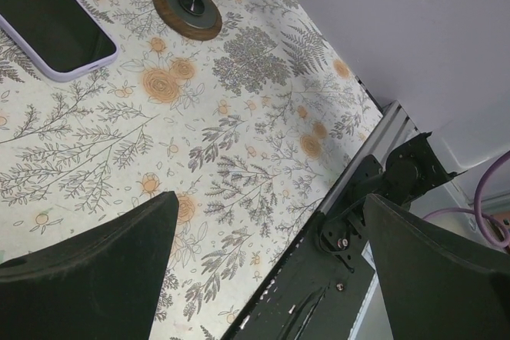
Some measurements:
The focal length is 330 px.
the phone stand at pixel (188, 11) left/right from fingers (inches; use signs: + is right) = -4.5
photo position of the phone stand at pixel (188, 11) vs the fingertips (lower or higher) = higher
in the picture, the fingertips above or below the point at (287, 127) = below
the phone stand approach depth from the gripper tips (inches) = 13.3
